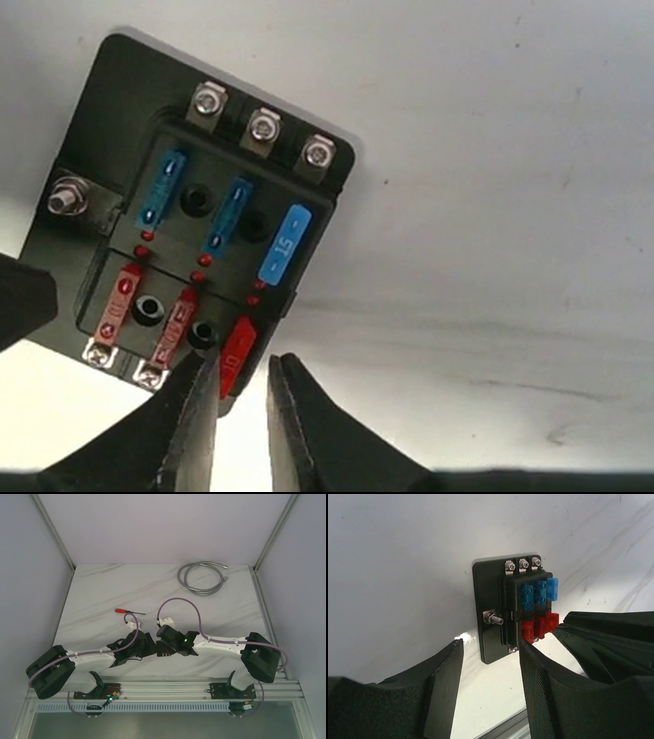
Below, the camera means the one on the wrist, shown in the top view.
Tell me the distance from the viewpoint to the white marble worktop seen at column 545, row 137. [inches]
~7.0 inches
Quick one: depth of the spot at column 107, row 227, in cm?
~16.5 centimeters
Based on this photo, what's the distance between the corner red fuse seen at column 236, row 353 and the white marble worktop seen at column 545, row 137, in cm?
~10.0 centimeters
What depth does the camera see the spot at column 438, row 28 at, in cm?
~17.1 centimeters
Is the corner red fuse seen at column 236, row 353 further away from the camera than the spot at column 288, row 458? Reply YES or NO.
YES
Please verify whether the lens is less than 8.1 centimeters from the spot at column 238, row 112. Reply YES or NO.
NO
